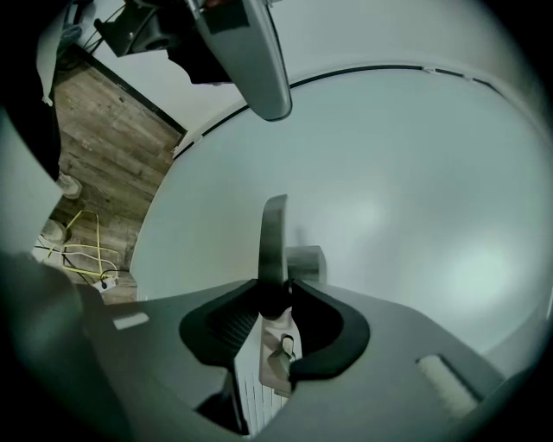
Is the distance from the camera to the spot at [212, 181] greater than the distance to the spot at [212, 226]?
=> yes
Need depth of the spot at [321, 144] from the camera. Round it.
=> 0.27 m
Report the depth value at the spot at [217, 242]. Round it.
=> 0.31 m
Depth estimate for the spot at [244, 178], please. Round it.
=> 0.34 m
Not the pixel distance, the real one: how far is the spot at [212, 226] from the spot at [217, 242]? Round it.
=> 0.05 m
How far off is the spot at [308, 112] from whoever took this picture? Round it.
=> 0.33 m
